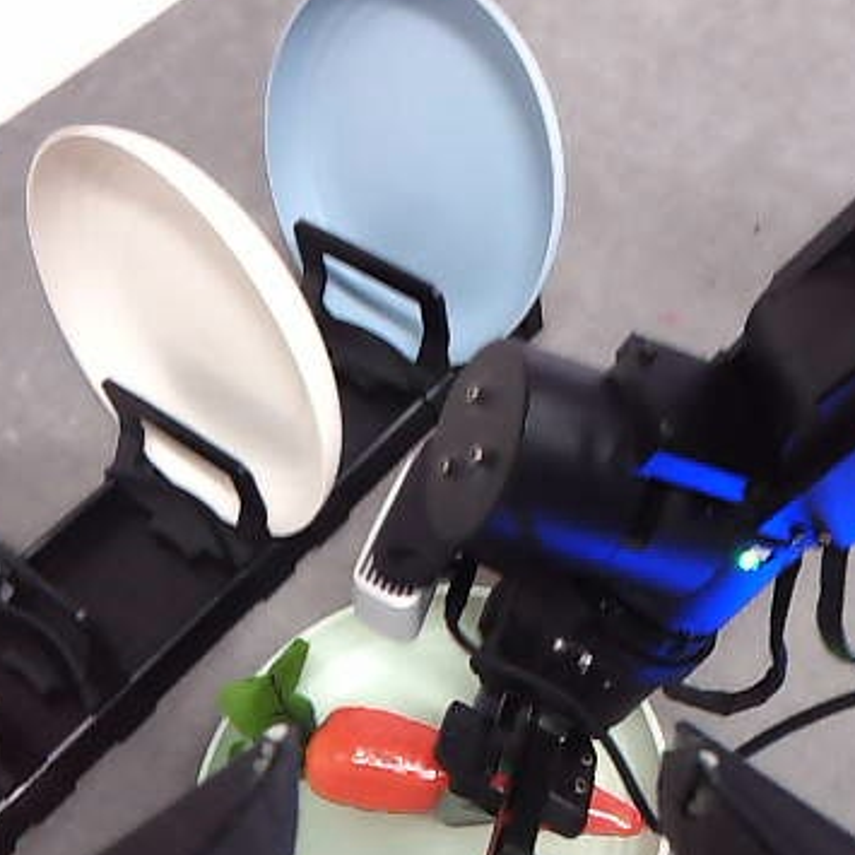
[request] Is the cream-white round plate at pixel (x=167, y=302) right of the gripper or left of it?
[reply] left
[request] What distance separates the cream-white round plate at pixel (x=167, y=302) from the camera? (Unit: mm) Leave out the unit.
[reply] 520
